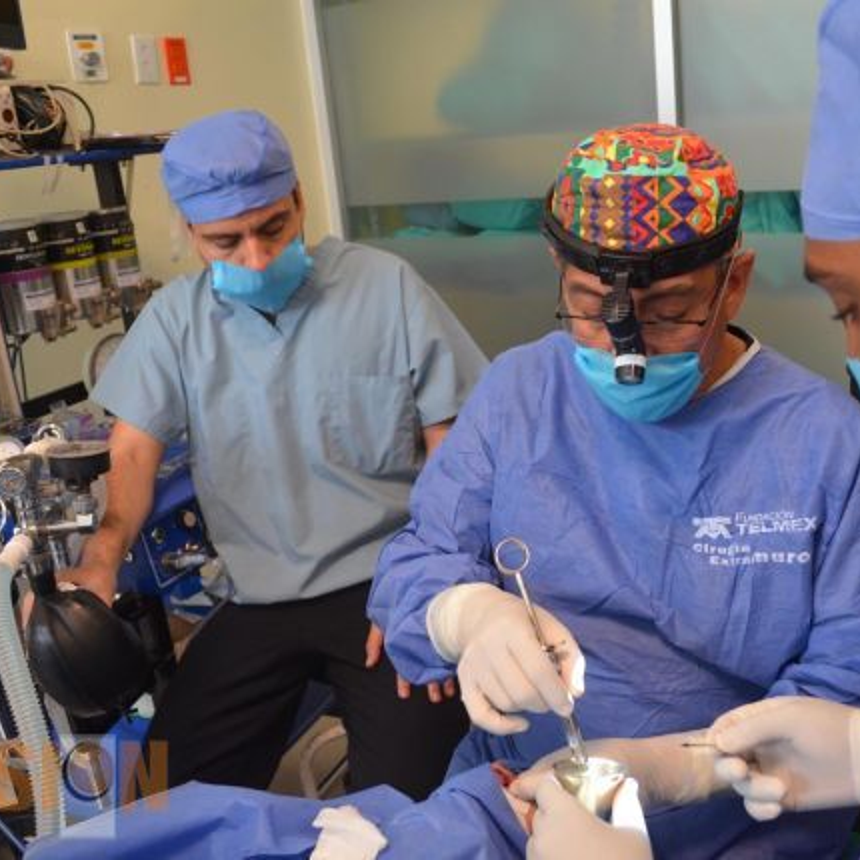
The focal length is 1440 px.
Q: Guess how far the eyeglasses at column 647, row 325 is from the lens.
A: 1.36 meters.
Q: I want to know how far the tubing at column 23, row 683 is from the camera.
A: 1.38 meters.
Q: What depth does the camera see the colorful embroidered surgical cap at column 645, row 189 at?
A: 1.31 meters.
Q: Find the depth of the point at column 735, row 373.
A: 1.43 meters.
